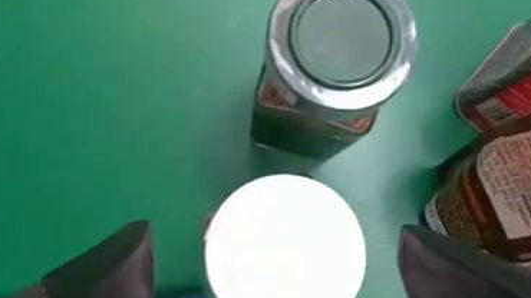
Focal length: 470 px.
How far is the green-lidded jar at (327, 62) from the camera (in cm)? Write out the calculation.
Actual size ≈ 4.0 cm
Endpoints: (267, 52), (407, 76)
Size in pixels = √((407 - 267)² + (76 - 52)²) = 142 px
Depth = focal length × actual size / size in pixels = 470 × 4.0 / 142 = 13.2 cm
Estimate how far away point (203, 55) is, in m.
0.242
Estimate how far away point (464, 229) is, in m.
0.200
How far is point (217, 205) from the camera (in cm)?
23.2
